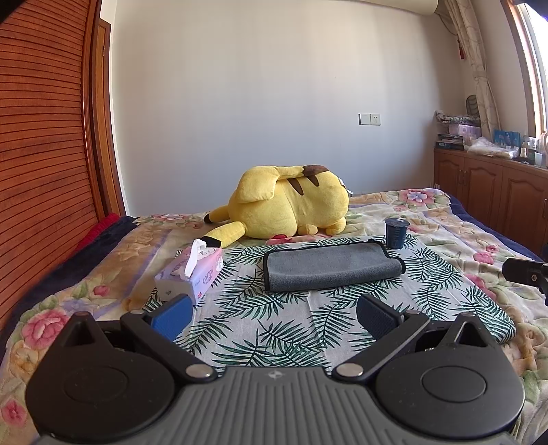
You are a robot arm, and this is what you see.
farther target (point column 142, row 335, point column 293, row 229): Point column 293, row 229.
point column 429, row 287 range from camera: 16.9 inches.
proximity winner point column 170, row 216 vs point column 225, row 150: Point column 170, row 216.
